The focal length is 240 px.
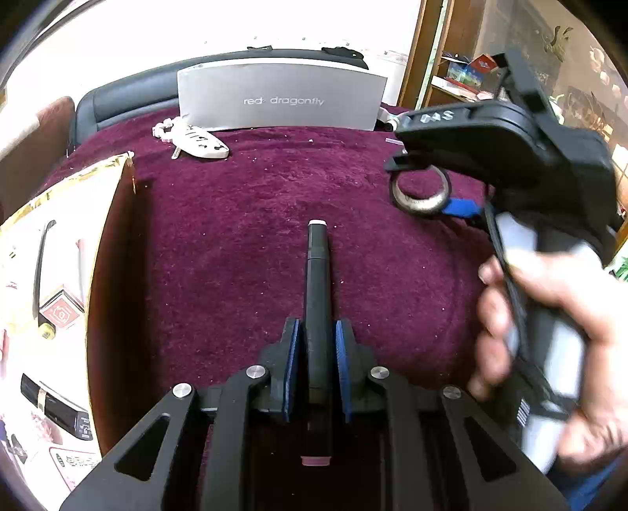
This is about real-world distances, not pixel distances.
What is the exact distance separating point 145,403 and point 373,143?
1.222ft

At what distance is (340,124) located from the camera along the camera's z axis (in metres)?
0.31

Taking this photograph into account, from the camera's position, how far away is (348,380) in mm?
76

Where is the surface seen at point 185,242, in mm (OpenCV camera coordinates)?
(-94, -17, 156)

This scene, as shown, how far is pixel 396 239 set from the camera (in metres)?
0.19

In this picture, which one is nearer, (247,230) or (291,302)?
(291,302)

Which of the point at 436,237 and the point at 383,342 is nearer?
the point at 383,342

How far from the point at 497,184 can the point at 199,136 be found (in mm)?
286

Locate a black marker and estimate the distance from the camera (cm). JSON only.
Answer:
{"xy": [317, 299], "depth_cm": 13.1}

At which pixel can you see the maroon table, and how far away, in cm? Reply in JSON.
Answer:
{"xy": [243, 220], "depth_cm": 17.6}

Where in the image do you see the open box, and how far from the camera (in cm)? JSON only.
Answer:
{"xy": [113, 252], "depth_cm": 12.1}

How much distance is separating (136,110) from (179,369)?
54.69 inches

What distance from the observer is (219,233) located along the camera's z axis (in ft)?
0.54

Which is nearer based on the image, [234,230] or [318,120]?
[234,230]

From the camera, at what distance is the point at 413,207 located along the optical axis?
204 mm

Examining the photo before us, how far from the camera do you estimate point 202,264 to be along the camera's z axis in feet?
0.48

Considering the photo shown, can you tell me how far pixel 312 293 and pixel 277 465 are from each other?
0.308 ft

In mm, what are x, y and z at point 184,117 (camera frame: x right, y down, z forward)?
(-176, -200, 243)

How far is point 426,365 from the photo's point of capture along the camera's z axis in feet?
0.40

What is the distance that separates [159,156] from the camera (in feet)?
0.77
